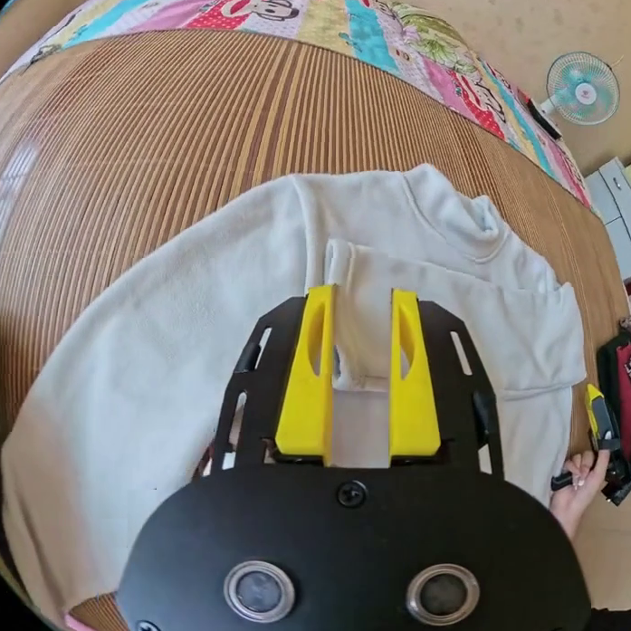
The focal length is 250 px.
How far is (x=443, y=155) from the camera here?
31.2cm

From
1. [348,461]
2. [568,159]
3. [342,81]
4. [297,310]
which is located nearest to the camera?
[297,310]

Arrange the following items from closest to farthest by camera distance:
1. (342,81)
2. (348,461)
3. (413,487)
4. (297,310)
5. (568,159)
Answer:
(413,487) → (297,310) → (348,461) → (342,81) → (568,159)

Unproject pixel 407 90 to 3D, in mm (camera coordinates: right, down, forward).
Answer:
(151, -415, 332)

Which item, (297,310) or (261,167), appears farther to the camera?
(261,167)

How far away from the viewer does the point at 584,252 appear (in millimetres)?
423

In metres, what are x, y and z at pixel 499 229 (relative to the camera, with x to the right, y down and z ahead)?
(0.226, -0.106, 0.250)

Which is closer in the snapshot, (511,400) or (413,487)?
(413,487)

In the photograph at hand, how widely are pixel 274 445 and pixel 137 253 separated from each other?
0.608 ft

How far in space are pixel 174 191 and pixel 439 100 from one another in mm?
532

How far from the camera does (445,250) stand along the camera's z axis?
8.95 inches

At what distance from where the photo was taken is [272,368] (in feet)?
0.28

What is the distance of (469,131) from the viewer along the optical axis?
1.203ft

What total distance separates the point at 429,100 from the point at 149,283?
54.8 cm

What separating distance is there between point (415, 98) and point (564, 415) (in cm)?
59.8

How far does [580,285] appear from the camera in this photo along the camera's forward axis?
0.37m

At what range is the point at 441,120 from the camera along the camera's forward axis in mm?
342

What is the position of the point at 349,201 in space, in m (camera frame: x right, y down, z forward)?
(0.027, -0.099, 0.206)

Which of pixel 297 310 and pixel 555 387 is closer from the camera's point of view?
pixel 297 310

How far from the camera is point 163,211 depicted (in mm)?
185

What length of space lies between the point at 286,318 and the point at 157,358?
11.4 centimetres

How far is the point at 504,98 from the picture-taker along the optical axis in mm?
538

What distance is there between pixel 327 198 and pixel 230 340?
13.8 centimetres
